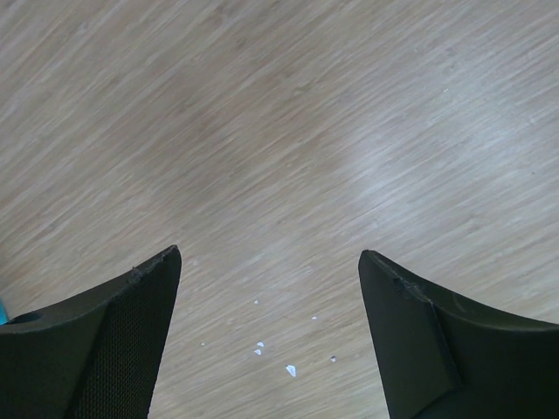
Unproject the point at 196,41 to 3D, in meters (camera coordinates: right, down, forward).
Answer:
(-0.067, -0.135, 0.271)

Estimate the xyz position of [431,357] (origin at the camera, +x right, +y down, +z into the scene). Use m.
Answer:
(0.036, 0.035, 0.082)

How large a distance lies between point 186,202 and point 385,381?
243 mm

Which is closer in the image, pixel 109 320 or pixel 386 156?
pixel 109 320

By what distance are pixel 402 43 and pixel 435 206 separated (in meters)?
0.135

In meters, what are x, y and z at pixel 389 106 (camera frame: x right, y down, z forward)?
(0.086, -0.084, 0.272)

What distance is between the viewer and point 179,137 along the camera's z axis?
29.7 centimetres

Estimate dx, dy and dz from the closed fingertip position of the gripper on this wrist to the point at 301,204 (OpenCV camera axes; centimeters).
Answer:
(2.2, -2.4, 15.6)

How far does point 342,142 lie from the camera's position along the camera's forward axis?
0.285 metres

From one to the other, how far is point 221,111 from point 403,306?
9.22 inches

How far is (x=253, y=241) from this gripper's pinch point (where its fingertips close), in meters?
0.174

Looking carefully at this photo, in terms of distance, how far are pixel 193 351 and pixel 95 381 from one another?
1.048 feet

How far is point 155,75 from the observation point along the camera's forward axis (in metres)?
0.282

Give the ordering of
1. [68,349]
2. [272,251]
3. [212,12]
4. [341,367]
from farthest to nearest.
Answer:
1. [341,367]
2. [272,251]
3. [212,12]
4. [68,349]

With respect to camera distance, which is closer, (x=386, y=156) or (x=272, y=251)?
(x=386, y=156)

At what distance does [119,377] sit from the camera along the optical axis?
0.290 ft

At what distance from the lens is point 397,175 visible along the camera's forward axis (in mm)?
288

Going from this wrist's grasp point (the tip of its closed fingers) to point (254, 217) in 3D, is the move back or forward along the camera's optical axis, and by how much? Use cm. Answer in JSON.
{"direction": "forward", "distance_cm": 16.5}

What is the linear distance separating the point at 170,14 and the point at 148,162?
123mm

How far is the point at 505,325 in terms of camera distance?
64 mm

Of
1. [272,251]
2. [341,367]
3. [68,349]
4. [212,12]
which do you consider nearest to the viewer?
[68,349]

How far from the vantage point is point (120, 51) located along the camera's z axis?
0.279 meters

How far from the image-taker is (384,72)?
0.867 ft

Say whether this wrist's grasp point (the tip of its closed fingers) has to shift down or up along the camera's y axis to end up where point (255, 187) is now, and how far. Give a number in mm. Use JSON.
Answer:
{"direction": "up", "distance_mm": 40}

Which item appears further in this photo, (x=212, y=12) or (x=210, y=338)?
(x=210, y=338)

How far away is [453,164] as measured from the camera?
281 mm

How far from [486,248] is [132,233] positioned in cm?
32.7
